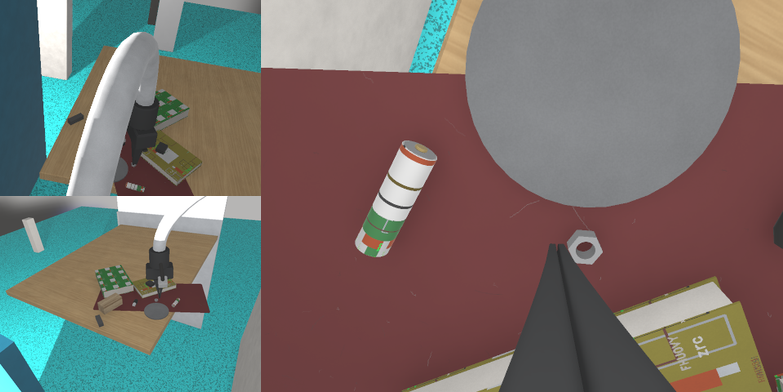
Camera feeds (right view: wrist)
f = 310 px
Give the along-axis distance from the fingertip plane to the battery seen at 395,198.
0.7 centimetres
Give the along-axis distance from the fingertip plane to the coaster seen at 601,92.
1.5 centimetres
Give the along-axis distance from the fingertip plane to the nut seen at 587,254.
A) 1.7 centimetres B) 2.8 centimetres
A
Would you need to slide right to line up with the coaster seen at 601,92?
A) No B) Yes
B
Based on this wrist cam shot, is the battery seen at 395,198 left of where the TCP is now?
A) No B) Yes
B
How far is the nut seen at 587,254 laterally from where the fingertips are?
right 1.5 centimetres
